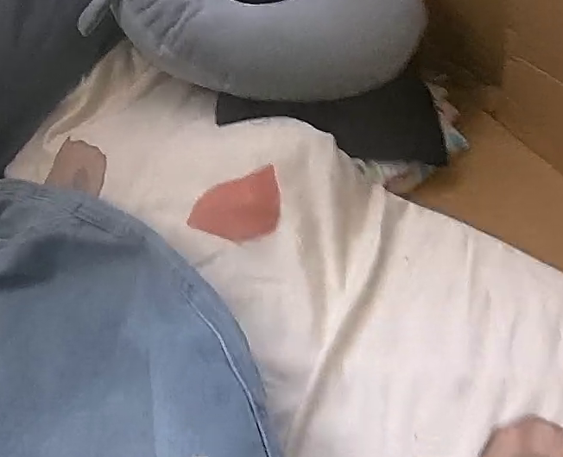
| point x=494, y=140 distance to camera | 58.7 cm. |
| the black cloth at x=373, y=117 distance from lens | 54.4 cm. |
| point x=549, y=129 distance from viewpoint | 53.7 cm. |
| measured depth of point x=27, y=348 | 47.1 cm. |
